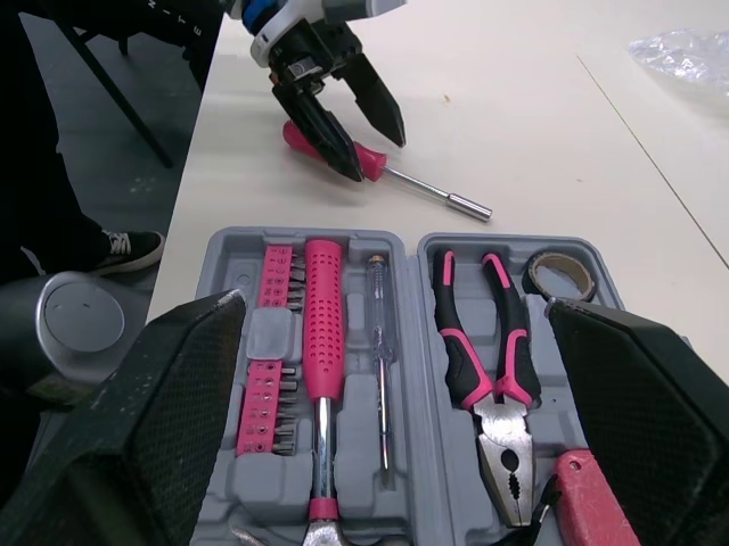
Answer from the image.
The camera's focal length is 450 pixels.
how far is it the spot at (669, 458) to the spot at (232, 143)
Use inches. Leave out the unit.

14.0

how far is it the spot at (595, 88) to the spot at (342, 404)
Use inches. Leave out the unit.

16.5

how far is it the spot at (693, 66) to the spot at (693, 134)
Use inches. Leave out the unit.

3.3

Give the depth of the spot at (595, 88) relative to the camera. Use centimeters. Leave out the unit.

44.6

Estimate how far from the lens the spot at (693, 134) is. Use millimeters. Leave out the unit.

409

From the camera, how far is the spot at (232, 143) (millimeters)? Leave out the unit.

355

